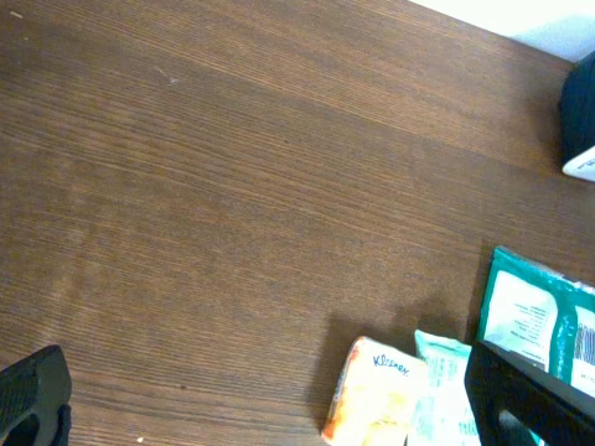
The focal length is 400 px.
> From the camera's view, which way, right or left, would the gripper need to slide to meet the pale green pack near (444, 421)?
right
> Quick one: tapping the pale green pack to move it nearer the light green packet near (550, 317). right or left side, as seen in the image?
left
> If someone slid the barcode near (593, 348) farther out on the gripper's same side, would it move right or left as seen by the camera?
right
> From the wrist camera's view, which side of the light green packet near (550, 317) faces away from the gripper: right or left?
right
> If this image is rotated 90 degrees clockwise, would the barcode end up below or above the gripper?
below
